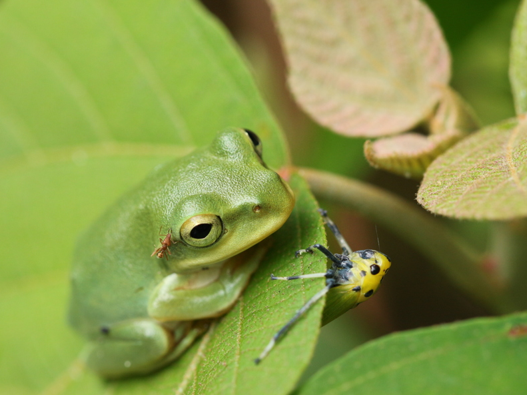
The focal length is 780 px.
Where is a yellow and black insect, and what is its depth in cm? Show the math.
Position in the image: (340, 281)
Edges: (255, 360), (375, 250)
Size in the image = sqrt((375 - 255)^2 + (360 - 250)^2) = 163 px
Real size ≈ 1.6 cm
Depth = focal length * real size / size in the image = 780 * 1.6 / 163 = 7.7 cm
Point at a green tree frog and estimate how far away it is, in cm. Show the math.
Position in the image: (194, 265)
Edges: (87, 362), (261, 144)
Size in the image = sqrt((261 - 87)^2 + (362 - 144)^2) = 279 px
Real size ≈ 3.1 cm
Depth = focal length * real size / size in the image = 780 * 3.1 / 279 = 8.7 cm
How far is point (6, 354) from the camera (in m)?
0.106
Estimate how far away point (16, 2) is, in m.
0.113
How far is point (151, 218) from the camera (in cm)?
8.7
